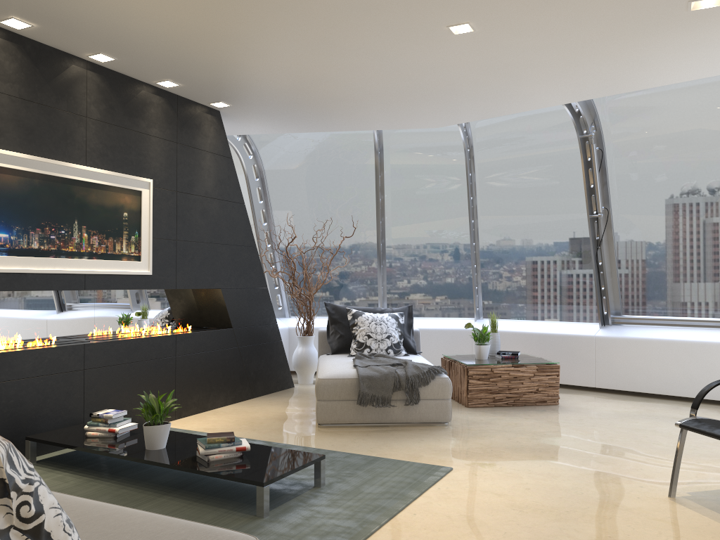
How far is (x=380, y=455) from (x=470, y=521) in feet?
4.17

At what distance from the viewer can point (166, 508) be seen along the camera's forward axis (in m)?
3.32

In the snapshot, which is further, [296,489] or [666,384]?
[666,384]

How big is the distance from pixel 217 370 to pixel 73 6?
3437 millimetres

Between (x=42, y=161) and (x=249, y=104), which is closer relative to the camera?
(x=42, y=161)

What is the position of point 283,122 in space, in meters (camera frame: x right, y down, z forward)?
(-0.80, -1.55, 6.56)

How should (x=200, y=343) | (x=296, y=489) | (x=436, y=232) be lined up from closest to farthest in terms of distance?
(x=296, y=489), (x=200, y=343), (x=436, y=232)

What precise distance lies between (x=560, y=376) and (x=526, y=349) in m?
0.50

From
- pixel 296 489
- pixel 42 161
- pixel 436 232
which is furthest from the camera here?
pixel 436 232

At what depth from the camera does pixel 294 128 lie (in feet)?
22.3

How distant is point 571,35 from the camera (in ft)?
13.9

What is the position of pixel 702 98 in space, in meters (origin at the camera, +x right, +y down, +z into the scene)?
(3.33, -1.66, 6.05)

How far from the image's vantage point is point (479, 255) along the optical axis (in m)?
8.17

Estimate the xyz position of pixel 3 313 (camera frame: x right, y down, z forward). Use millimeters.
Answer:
(-2570, 317, 4499)

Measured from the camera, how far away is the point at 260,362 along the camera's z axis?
21.9 ft

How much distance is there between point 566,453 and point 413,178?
4.45 m

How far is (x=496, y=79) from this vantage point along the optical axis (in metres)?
5.18

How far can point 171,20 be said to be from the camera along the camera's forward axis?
401cm

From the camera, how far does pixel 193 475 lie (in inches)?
153

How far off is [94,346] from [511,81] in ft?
13.0

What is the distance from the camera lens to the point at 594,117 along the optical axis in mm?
6678

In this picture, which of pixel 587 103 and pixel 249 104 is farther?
pixel 587 103

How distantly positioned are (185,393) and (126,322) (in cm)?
83
